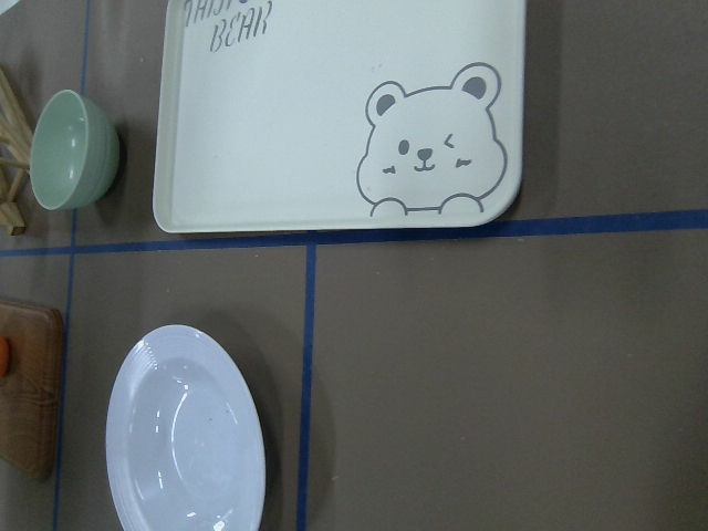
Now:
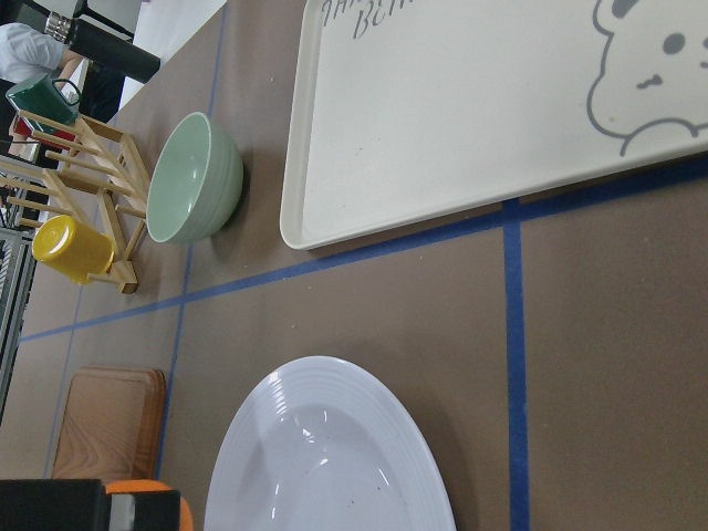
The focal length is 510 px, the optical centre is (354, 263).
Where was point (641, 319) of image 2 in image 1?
[370, 321]
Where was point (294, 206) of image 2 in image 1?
[165, 193]
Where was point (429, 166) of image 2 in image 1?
[263, 188]
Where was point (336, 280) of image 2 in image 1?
[199, 260]
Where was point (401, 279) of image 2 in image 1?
[243, 269]
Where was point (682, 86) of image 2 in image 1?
[405, 179]
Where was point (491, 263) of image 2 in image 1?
[298, 270]
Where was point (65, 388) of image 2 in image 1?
out of view
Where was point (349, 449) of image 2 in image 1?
[207, 385]
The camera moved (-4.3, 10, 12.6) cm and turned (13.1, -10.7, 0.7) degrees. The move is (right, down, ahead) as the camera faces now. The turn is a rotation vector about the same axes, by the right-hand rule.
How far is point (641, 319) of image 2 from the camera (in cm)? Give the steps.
Same point in image 1: (370, 321)
Lens distortion: small
Corrected for the turn = (370, 321) rotated by (-13.1, 10.7, -0.7) degrees = (473, 447)
Shift in x = 473 - 641 = -168 px
Pixels from centre = 473 - 354 = 119 px
Depth = (focal length * move right - pixels from centre * move ahead) / shift = (510 * (-4.3) - 119 * 12.6) / (-168) = (-2193 - 1499.4) / (-168) = -3692.4 / (-168) = 22.0 cm
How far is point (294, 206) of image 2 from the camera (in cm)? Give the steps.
Same point in image 1: (165, 193)
Lens distortion: small
Corrected for the turn = (165, 193) rotated by (-13.1, 10.7, -0.7) degrees = (268, 313)
Shift in y = 313 - 206 = 107 px
Pixels from centre = 313 - 263 = 50 px
Depth = (focal length * move down - pixels from centre * move ahead) / shift = (510 * 10 - 50 * 12.6) / 107 = (5100 - 630) / 107 = 4470 / 107 = 41.8 cm
